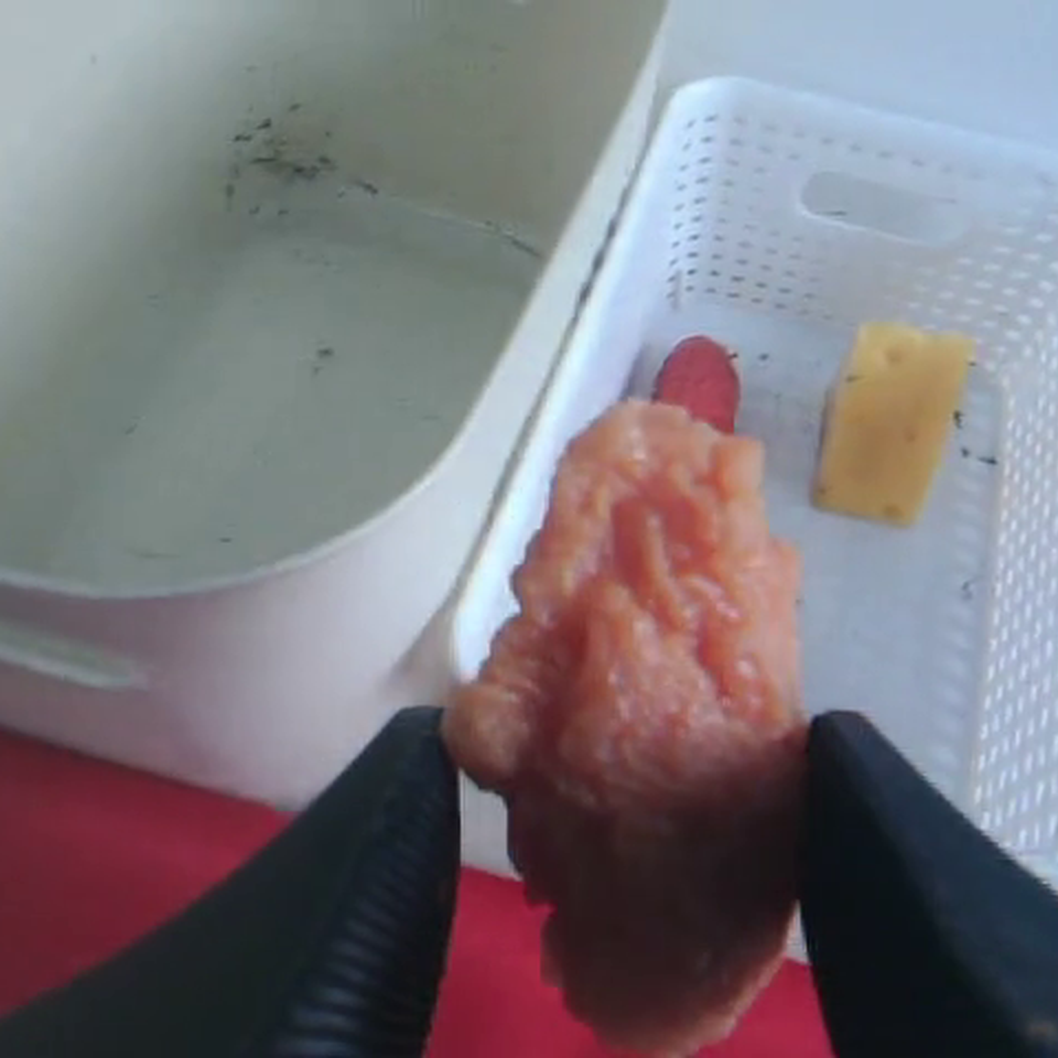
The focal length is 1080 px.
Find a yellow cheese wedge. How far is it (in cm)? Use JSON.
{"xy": [893, 422], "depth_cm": 32.3}
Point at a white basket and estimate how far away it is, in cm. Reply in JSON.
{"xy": [1048, 508], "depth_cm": 31.0}
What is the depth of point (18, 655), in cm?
21.0
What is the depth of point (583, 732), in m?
0.105
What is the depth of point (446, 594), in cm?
23.2
